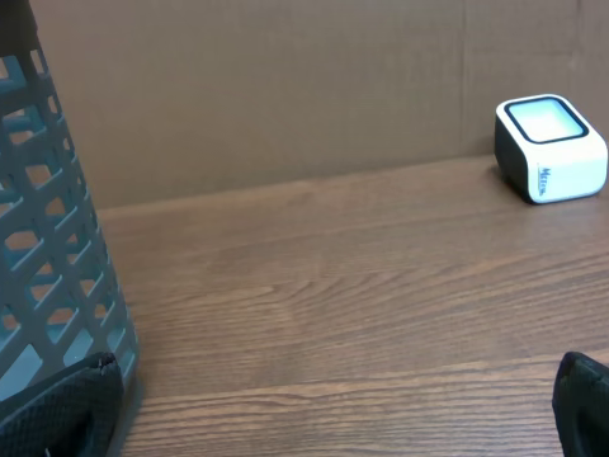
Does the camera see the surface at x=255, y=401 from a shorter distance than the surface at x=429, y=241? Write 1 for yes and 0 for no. 1
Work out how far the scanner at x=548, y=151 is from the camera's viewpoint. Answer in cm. Roughly 42.4 centimeters from the viewpoint.
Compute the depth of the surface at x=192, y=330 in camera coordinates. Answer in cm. 37.6 centimeters, roughly.
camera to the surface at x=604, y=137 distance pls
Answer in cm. It's about 56.3 centimeters away.
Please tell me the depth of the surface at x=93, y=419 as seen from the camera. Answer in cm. Roughly 8.8 centimeters from the viewpoint.
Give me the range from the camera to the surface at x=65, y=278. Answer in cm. 22.4 centimeters.
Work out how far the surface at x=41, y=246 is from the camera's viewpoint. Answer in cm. Approximately 20.9 centimeters.
